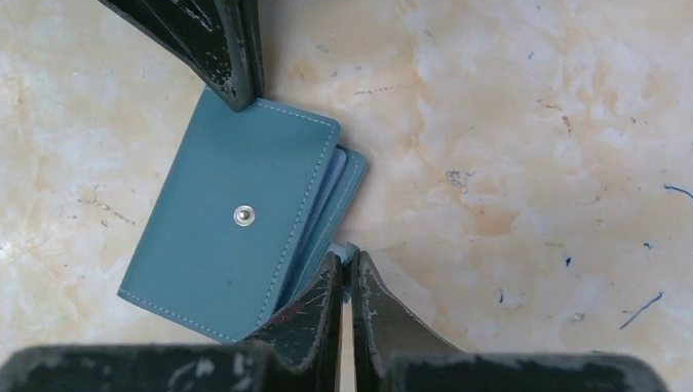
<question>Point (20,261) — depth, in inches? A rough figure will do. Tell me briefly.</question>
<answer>Point (20,261) has a depth from the camera of 9 inches.</answer>
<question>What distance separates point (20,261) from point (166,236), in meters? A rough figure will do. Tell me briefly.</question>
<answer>Measured point to point, point (20,261) and point (166,236) are 0.09 meters apart.</answer>
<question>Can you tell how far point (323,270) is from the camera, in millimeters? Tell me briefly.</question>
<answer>The depth of point (323,270) is 126 millimeters.</answer>
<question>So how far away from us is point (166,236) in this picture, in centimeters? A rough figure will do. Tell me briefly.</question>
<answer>The z-distance from the camera to point (166,236) is 20 centimeters.</answer>
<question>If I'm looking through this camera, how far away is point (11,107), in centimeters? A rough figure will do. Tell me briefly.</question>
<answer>Point (11,107) lies at roughly 23 centimeters from the camera.</answer>
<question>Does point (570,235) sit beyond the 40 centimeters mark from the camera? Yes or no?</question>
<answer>No</answer>
